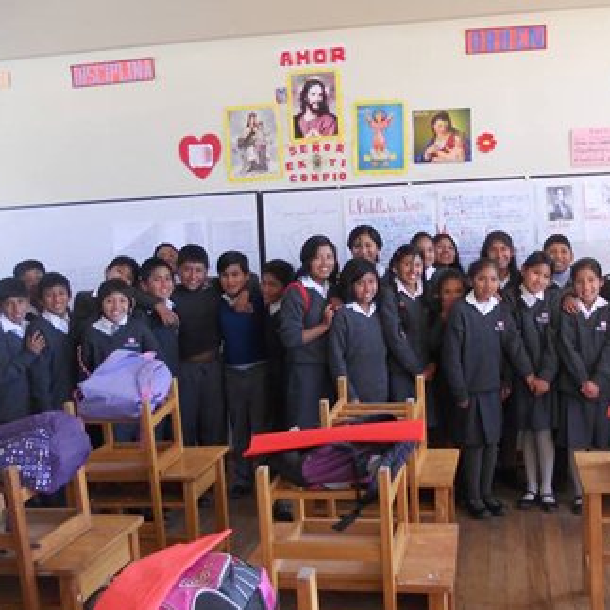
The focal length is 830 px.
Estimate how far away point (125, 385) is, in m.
2.90
